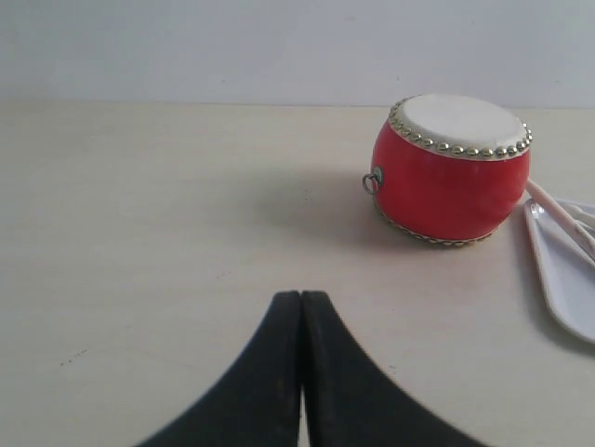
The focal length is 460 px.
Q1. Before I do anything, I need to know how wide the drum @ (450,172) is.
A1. Approximately 13.5 centimeters.

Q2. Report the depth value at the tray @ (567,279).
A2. Maybe 39.5 centimeters.

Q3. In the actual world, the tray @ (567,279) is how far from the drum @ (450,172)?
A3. Somewhere around 14.1 centimeters.

